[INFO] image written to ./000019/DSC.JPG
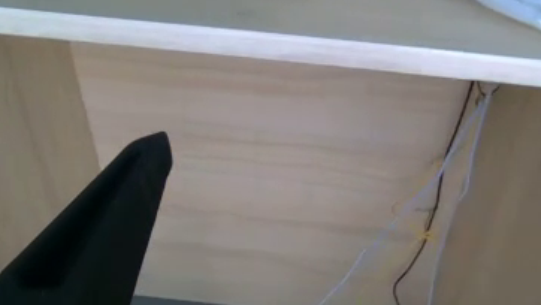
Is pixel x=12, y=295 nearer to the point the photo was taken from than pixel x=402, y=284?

Yes

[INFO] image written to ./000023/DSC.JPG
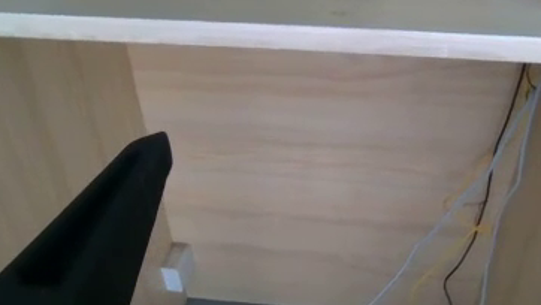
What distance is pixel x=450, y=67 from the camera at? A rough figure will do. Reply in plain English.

Along the camera's viewing axis, pixel x=450, y=67 is 79 cm out.

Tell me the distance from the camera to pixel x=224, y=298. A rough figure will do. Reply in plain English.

The distance from the camera to pixel x=224, y=298 is 125 cm.

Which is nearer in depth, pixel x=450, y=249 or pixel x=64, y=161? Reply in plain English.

In the depth comparison of pixel x=450, y=249 and pixel x=64, y=161, the closer one is pixel x=64, y=161.

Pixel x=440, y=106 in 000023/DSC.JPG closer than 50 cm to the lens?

No

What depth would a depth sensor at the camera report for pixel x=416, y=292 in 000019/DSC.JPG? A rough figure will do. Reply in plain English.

The distance between the camera and pixel x=416, y=292 in 000019/DSC.JPG comes out to 104 cm.

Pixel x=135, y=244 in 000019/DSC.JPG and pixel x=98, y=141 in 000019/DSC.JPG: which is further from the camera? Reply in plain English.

Of pixel x=135, y=244 in 000019/DSC.JPG and pixel x=98, y=141 in 000019/DSC.JPG, the more distant from the viewpoint is pixel x=98, y=141 in 000019/DSC.JPG.

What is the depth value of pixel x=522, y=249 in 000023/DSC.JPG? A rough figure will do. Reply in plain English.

Measured from the camera, pixel x=522, y=249 in 000023/DSC.JPG is 80 cm away.

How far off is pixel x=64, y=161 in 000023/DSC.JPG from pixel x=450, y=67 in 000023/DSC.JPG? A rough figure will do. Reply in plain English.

distance from pixel x=450, y=67 in 000023/DSC.JPG to pixel x=64, y=161 in 000023/DSC.JPG is roughly 62 cm

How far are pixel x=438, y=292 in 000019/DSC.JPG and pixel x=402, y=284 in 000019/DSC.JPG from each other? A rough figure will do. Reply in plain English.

Straight-line distance, pixel x=438, y=292 in 000019/DSC.JPG to pixel x=402, y=284 in 000019/DSC.JPG: 9 cm.

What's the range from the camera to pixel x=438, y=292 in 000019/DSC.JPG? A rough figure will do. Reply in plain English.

Pixel x=438, y=292 in 000019/DSC.JPG is at a depth of 97 cm.

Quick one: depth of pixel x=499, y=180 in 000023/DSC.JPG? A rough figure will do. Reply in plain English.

The camera sees pixel x=499, y=180 in 000023/DSC.JPG at a depth of 87 cm.

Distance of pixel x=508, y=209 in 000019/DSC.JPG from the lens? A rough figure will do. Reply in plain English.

Pixel x=508, y=209 in 000019/DSC.JPG sits 65 cm from the camera.

